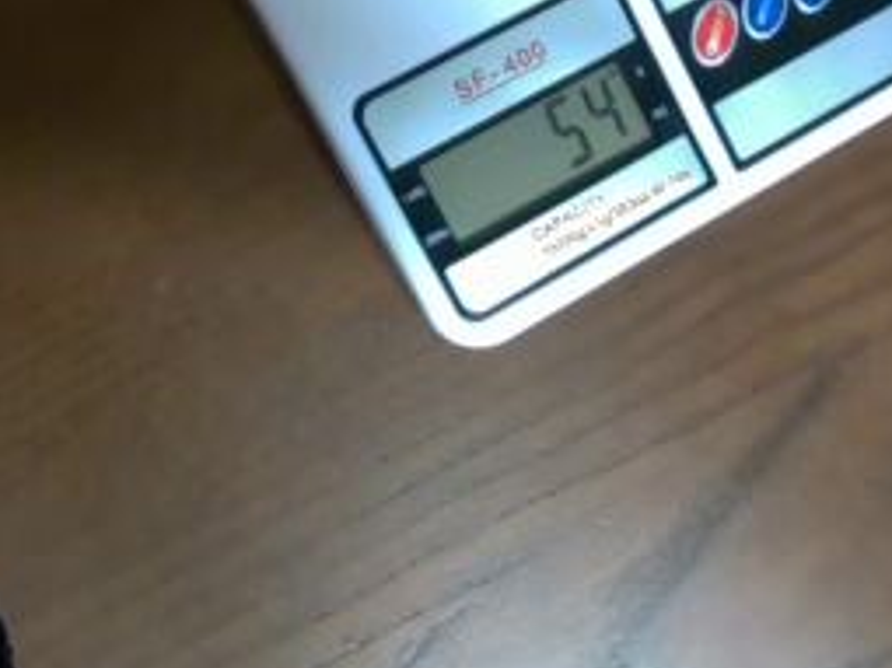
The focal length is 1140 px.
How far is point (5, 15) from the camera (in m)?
0.251
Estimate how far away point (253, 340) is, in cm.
25.5
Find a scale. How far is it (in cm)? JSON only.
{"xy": [603, 5], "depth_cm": 25.5}
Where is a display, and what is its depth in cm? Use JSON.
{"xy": [578, 127], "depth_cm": 25.5}
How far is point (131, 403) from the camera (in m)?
0.248
